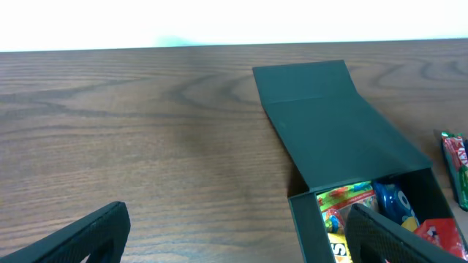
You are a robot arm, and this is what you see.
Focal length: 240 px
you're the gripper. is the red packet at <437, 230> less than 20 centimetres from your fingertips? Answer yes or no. no
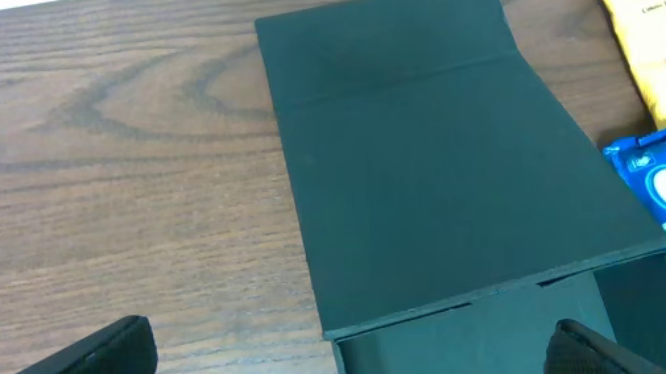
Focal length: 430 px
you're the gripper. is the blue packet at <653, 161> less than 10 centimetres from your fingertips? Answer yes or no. no
